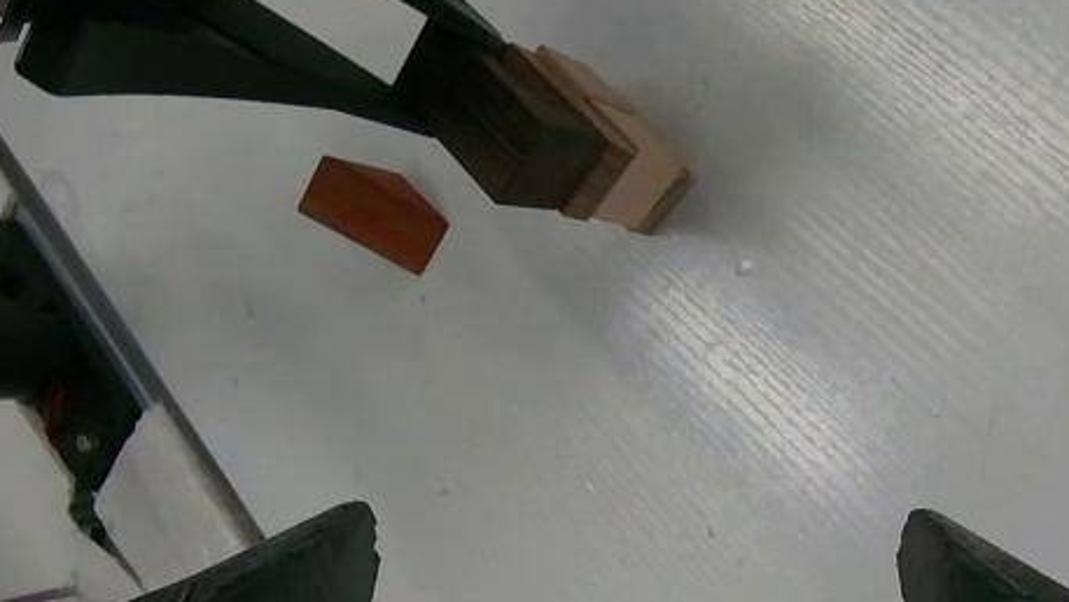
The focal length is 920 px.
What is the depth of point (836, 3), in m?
0.313
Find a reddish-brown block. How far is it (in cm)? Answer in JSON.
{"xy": [372, 206], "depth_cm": 39.6}
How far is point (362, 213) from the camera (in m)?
0.396
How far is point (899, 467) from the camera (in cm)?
30.8
